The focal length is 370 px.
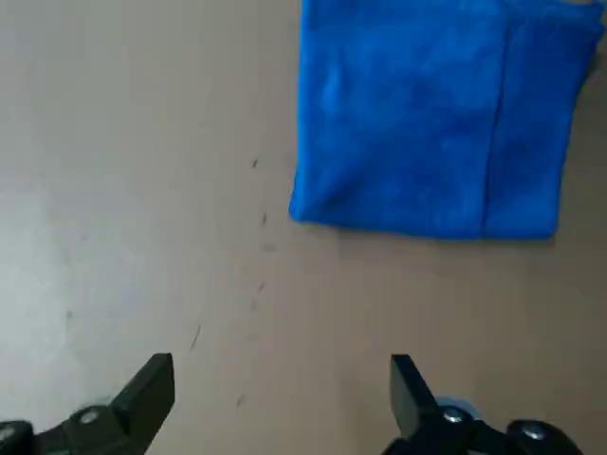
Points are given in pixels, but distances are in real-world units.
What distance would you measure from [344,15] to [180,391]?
0.27m

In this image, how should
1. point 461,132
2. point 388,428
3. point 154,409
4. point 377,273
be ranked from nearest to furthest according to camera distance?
point 154,409, point 461,132, point 377,273, point 388,428

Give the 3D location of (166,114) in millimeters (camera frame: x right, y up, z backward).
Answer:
(-84, 70, -221)

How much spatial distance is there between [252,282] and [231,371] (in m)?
0.07

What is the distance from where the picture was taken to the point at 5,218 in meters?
0.23

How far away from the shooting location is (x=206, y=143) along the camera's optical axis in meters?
0.23

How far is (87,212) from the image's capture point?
231 mm

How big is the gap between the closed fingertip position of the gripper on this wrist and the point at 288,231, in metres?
0.10

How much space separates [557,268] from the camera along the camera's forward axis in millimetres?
252

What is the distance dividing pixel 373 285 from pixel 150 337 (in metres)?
0.16

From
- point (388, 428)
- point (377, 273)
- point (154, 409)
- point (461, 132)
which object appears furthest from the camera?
point (388, 428)

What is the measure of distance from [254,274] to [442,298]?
0.13 meters

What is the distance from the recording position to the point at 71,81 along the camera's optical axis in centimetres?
21.5

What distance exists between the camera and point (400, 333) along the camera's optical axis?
0.26 metres

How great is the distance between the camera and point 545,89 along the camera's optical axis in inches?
8.66

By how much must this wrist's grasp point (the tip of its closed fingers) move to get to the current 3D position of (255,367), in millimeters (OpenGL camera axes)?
(-26, -43, -103)

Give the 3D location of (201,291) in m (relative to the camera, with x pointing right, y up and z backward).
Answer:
(-0.069, -0.042, -0.245)

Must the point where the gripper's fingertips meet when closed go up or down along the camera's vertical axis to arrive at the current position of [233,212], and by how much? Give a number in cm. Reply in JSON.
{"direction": "up", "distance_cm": 6.5}

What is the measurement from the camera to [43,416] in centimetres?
26.0

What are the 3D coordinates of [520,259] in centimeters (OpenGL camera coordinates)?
(14.8, -2.1, -25.0)

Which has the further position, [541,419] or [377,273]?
[541,419]

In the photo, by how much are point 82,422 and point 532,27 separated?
277 millimetres

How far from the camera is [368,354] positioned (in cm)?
26.0

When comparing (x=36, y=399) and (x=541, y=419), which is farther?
(x=541, y=419)

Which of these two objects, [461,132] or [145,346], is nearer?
[461,132]

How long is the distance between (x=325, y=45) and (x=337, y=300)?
15.9cm

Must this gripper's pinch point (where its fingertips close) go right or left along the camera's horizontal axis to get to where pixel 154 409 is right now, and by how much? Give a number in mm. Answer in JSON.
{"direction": "left", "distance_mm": 42}
